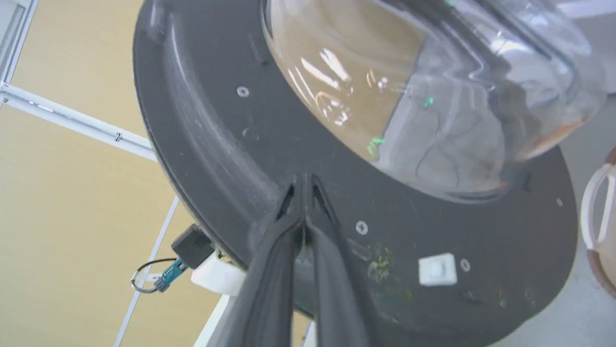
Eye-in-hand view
Estimate the real-world distance between pixel (x=49, y=11) and pixel (x=117, y=50). Measure in m. Roughly is fine. Reply in plain English.
A straight line from pixel (x=49, y=11) to pixel (x=117, y=50) would be 0.24 m long.
what depth is pixel (x=92, y=334) at
Measure in m. Roughly is fine. Reply in plain English.
The camera depth at pixel (x=92, y=334) is 0.84 m.
Taking 0.6 m as the threshold, is pixel (x=144, y=254) beyond it from the camera?
Yes
How far away does pixel (x=39, y=48) sit from the point where this was shot (m)? Roughly is fine. Reply in plain English.
The camera depth at pixel (x=39, y=48) is 0.75 m.
Compute the norm of the vector from pixel (x=140, y=239) to pixel (x=39, y=48). Measure in m. Roughly is fine. Reply in plain English.
From pixel (x=140, y=239) to pixel (x=39, y=48) it is 0.71 m.
Camera distance of pixel (x=117, y=50) (m)? Roughly is fine. Reply in plain English.
In camera coordinates, pixel (x=117, y=50) has a depth of 0.80 m.
